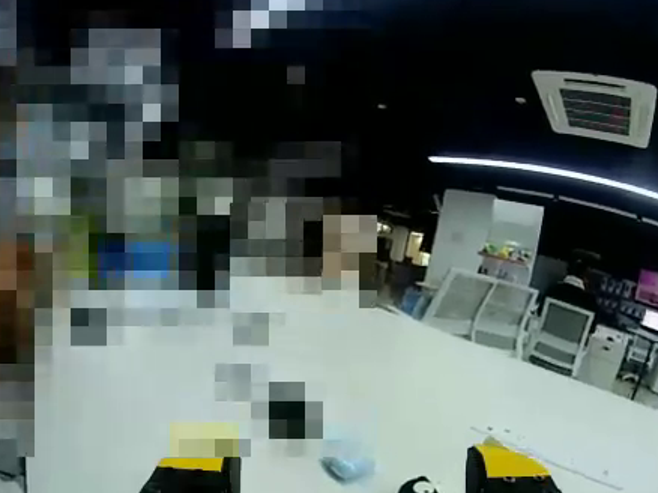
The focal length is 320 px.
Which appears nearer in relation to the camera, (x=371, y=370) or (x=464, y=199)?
(x=371, y=370)

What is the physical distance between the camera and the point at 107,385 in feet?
1.09

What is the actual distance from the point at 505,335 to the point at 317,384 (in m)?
1.92

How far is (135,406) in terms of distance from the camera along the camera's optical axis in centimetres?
31.0

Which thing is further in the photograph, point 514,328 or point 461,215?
point 461,215

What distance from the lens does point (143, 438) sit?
25.9 cm

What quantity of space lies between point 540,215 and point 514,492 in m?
4.17

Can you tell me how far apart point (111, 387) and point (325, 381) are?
36.1 cm

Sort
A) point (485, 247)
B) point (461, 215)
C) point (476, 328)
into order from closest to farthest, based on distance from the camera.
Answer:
point (476, 328), point (485, 247), point (461, 215)

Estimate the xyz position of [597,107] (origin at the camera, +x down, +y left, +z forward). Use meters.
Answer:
(-1.102, -1.818, 1.477)

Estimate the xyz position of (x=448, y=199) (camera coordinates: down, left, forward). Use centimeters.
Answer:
(-91.6, -214.8, 546.6)

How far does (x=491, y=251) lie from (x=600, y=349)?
192.6cm

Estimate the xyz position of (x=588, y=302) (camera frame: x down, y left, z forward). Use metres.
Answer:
(0.355, -1.994, 1.816)

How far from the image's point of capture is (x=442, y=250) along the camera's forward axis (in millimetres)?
5357

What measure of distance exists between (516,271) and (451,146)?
1.77 m

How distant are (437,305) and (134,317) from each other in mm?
1424

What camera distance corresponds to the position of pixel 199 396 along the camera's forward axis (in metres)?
0.38

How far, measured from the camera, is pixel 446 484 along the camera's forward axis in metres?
0.27

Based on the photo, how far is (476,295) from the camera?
1.66 m

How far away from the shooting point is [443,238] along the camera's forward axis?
539.0 centimetres

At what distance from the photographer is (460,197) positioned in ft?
17.35

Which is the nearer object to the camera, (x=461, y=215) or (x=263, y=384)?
(x=263, y=384)

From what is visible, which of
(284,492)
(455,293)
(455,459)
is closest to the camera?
(284,492)
